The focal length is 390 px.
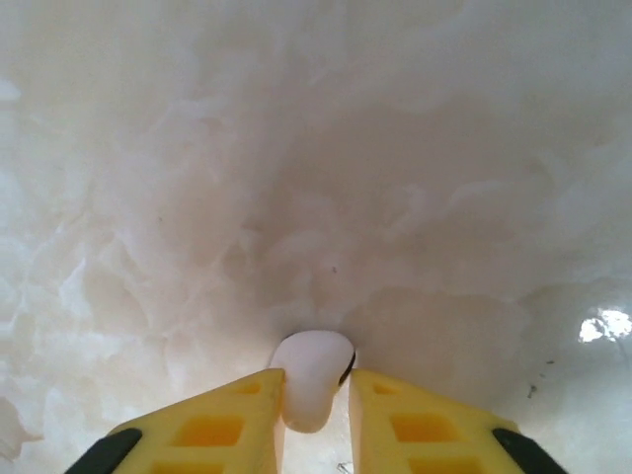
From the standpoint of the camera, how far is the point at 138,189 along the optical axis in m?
0.103

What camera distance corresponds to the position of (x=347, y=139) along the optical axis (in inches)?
3.18

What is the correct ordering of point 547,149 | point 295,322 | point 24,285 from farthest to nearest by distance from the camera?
point 24,285 → point 295,322 → point 547,149

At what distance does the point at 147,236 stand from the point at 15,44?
0.202 feet

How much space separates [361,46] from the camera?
0.244 feet

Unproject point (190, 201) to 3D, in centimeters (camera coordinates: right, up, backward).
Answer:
(-3.2, 1.0, -9.9)

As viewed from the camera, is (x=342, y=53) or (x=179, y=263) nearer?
(x=342, y=53)

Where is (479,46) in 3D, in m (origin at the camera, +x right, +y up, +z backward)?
(0.029, 0.034, -0.068)

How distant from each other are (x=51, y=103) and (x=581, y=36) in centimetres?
12.3

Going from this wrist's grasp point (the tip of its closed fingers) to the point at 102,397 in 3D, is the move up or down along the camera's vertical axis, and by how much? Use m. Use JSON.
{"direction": "down", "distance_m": 0.020}

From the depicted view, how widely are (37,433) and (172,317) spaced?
0.343 ft

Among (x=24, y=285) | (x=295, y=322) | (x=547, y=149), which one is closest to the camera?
(x=547, y=149)

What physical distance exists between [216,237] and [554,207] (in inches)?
2.96

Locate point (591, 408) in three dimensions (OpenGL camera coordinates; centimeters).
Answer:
(5.7, -3.5, -8.0)

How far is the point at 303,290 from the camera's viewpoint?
0.095 meters

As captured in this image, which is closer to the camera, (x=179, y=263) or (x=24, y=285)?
(x=179, y=263)

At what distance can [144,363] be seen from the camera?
123mm

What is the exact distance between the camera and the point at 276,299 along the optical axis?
0.099 metres

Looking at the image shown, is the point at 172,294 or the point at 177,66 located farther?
the point at 172,294

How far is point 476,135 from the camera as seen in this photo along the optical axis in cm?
7.2

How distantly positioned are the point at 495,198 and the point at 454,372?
0.133 feet

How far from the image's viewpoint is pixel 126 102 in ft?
0.316

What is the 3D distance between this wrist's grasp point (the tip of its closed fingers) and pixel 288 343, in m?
0.013

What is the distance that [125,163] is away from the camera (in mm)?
102

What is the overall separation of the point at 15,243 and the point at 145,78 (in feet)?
0.260

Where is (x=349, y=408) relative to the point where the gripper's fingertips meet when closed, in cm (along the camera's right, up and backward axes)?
(0.7, -0.5, 0.1)

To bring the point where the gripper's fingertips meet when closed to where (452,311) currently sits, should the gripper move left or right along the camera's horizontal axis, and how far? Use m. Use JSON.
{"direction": "right", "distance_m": 0.029}
